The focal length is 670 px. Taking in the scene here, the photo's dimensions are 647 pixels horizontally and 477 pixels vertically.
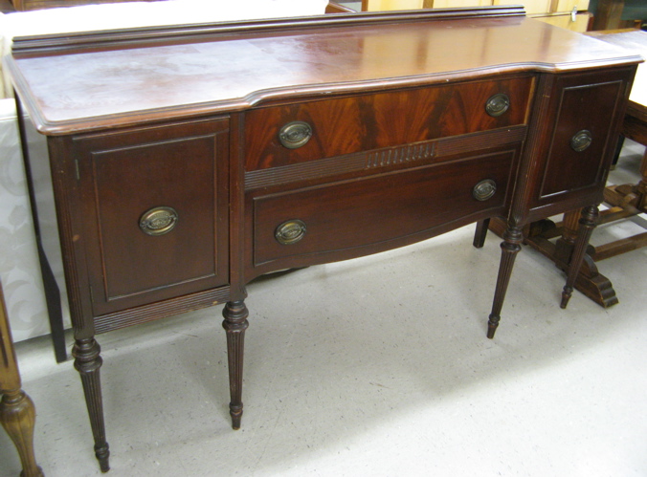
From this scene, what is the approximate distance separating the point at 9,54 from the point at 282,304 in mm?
1151

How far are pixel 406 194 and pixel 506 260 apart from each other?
1.69 feet

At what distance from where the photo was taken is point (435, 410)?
1.91 meters

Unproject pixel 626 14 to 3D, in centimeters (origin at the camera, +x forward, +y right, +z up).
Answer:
(376, 169, 125)

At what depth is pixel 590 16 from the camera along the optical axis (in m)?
3.95

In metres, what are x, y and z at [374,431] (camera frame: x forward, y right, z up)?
(1.83, 0.14, -0.53)

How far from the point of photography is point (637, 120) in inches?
88.8

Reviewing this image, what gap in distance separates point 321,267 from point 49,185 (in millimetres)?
1225

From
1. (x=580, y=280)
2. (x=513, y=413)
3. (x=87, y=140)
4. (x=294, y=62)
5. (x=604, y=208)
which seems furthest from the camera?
(x=604, y=208)

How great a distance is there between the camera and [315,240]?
5.36 feet

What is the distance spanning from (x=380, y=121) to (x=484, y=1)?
2.64m

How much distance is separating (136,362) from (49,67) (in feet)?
3.04

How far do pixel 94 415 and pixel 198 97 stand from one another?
0.78 meters

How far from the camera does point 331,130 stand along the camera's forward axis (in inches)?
59.1

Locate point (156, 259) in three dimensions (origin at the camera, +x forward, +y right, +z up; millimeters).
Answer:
(1431, -354, -45)

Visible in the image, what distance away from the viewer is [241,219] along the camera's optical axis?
1.49 m

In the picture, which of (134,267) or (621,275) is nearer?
(134,267)

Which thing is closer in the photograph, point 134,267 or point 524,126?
point 134,267

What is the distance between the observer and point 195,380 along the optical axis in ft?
6.43

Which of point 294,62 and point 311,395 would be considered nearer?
point 294,62

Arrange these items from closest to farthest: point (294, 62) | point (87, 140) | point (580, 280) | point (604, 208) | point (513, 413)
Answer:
point (87, 140) < point (294, 62) < point (513, 413) < point (580, 280) < point (604, 208)

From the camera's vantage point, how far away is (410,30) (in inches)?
77.5

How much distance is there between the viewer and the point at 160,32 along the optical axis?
1665mm
